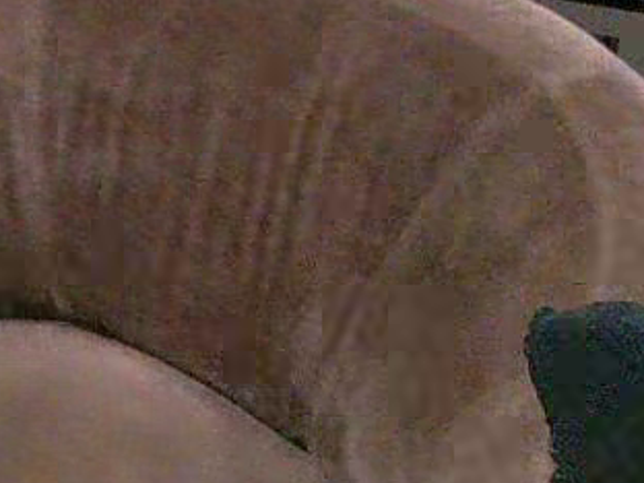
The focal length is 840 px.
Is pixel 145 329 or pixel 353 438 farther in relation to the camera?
pixel 145 329

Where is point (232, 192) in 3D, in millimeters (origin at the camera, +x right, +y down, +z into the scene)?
(-72, -38, 668)

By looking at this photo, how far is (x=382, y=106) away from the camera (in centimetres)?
60.4

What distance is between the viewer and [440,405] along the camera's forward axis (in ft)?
1.559

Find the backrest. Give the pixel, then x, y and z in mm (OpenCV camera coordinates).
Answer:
(211,151), at (-90, -72, 675)

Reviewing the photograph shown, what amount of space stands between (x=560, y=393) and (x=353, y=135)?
1.702 feet

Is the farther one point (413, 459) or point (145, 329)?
point (145, 329)

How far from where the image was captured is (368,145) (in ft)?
1.980

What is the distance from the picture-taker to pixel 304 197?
2.071 ft

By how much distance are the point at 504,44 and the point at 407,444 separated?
0.275m

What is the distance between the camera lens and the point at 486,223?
0.518m

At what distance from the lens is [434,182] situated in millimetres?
560

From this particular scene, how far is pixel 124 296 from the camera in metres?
0.750

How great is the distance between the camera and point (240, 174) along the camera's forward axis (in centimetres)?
66.3

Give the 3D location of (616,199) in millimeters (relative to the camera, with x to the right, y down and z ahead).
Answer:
(157, -23, 483)

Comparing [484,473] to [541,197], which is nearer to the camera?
[484,473]

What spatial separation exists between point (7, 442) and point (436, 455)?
36.6cm

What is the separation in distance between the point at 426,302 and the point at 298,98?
0.657ft
